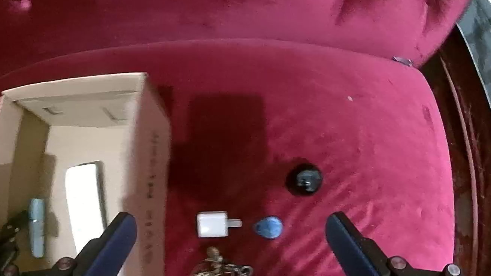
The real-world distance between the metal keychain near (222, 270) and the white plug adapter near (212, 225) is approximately 2.3 inches.
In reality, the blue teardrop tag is 1.3 inches wide.
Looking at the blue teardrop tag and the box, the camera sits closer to the box.
